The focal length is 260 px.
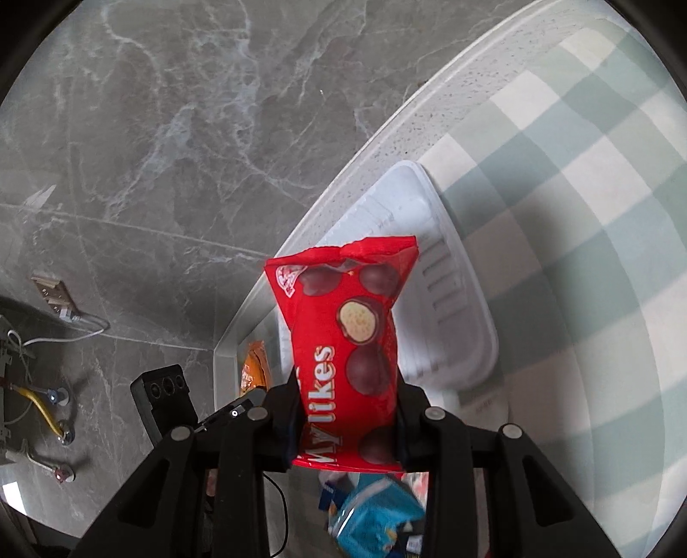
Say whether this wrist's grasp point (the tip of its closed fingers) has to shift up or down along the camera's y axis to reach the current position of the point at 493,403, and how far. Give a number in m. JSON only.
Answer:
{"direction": "down", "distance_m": 0.038}

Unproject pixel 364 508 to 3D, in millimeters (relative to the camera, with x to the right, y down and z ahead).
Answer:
(17, 179, 167)

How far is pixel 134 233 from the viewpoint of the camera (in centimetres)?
25.1

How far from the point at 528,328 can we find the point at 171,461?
0.635ft

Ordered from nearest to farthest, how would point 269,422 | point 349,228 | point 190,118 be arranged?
1. point 269,422
2. point 190,118
3. point 349,228

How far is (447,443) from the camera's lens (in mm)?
66

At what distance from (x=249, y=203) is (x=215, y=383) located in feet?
1.860

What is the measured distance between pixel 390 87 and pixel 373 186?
0.103m

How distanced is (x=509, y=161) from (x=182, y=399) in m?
0.421

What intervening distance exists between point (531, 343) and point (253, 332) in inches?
19.87

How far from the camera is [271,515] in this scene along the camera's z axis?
39.6 centimetres

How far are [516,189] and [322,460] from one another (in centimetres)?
21.0

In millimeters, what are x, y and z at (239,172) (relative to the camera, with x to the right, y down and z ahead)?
(-105, -123, 225)

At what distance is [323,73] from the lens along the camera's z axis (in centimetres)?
15.3

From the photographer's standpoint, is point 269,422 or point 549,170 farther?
point 549,170

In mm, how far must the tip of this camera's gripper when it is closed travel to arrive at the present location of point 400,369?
111

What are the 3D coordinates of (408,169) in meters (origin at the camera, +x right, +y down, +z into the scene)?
(0.058, -0.115, 0.214)

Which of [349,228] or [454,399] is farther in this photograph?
[349,228]

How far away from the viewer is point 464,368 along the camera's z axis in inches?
6.26

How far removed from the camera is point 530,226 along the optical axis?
145 millimetres

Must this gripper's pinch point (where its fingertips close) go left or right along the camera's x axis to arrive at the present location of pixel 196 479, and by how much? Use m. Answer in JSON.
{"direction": "left", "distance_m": 0.046}

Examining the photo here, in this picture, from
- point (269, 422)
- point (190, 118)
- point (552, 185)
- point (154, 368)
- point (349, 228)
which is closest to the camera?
point (269, 422)

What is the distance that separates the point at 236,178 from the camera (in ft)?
0.758

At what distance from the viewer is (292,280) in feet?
0.334

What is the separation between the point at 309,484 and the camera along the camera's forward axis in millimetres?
306

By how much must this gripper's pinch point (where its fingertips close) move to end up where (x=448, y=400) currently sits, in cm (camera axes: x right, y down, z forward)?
(7.8, 4.4, 5.1)

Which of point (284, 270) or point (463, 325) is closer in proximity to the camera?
point (284, 270)
